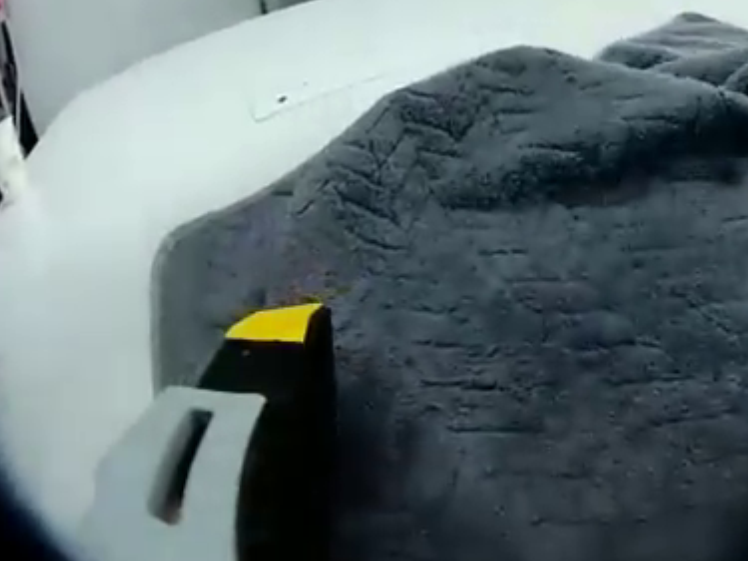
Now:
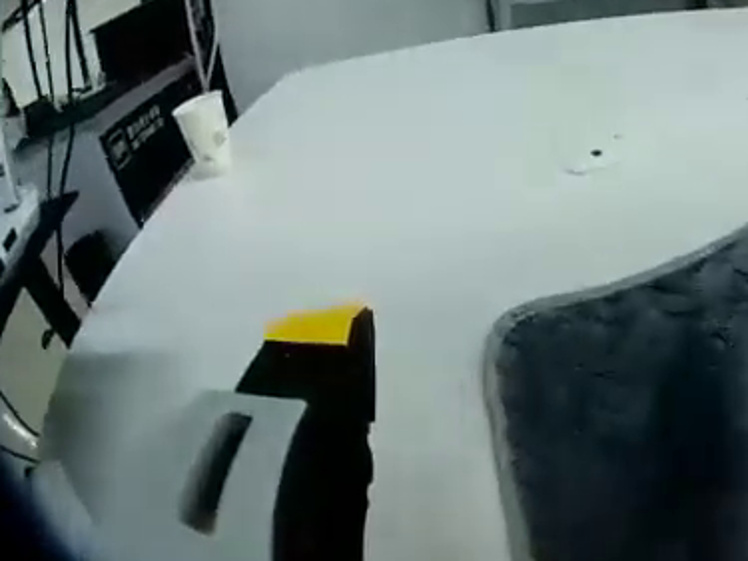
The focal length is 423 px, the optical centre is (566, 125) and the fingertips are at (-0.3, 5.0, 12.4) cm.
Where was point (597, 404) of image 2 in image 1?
[212, 291]
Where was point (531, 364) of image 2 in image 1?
[178, 269]
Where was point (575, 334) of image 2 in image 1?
[212, 241]
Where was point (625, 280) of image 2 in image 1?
[256, 193]
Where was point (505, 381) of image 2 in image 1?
[159, 285]
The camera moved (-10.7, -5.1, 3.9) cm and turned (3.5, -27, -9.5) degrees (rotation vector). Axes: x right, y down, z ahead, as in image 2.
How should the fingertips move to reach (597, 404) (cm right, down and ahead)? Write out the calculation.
Match in image 1: (212, 291)
Lens distortion: too large to triangulate
Depth ≈ 14.5 cm
Right of the camera ≈ 1.3 cm
Down from the camera ≈ 11.3 cm
Offset = (right, down, depth) - fingertips = (1.3, 11.3, 14.5) - (-0.3, 5.0, 12.4) = (1.6, 6.3, 2.1) cm
Between the fingers? no
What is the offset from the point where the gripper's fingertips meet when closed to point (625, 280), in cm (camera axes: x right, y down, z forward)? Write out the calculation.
Match in image 1: (256, 193)
Lens distortion: too large to triangulate
Depth ≈ 21.6 cm
Right of the camera ≈ 3.2 cm
Down from the camera ≈ 8.3 cm
Offset = (right, down, depth) - fingertips = (3.2, 8.3, 21.6) - (-0.3, 5.0, 12.4) = (3.5, 3.3, 9.2) cm
Between the fingers? no
